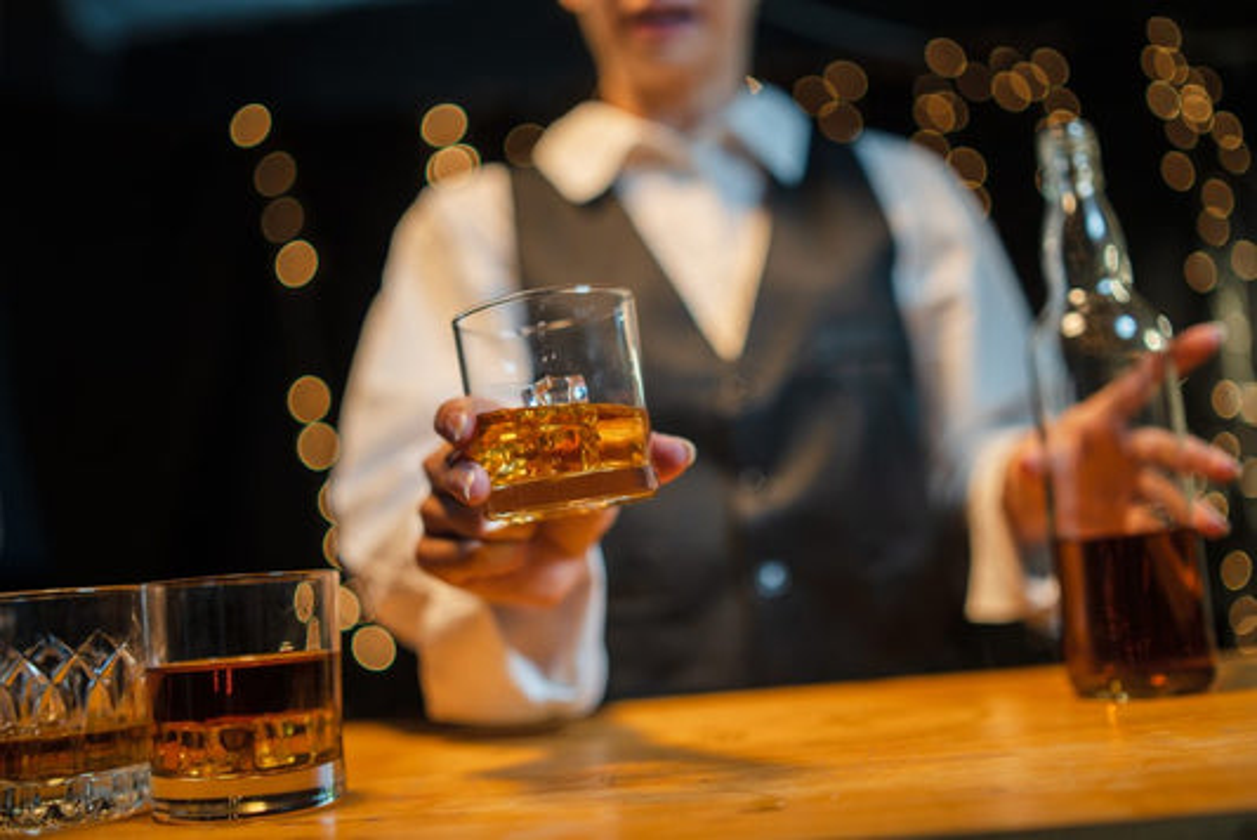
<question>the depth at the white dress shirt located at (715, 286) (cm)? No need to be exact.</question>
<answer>Roughly 121 cm from the viewpoint.</answer>
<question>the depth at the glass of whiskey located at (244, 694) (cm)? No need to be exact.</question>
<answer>Roughly 69 cm from the viewpoint.</answer>
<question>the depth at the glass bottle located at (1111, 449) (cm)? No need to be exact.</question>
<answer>Roughly 85 cm from the viewpoint.</answer>
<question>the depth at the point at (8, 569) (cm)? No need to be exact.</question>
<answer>Roughly 145 cm from the viewpoint.</answer>
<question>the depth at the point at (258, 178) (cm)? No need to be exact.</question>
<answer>Roughly 157 cm from the viewpoint.</answer>
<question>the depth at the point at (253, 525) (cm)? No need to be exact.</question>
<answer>Roughly 155 cm from the viewpoint.</answer>
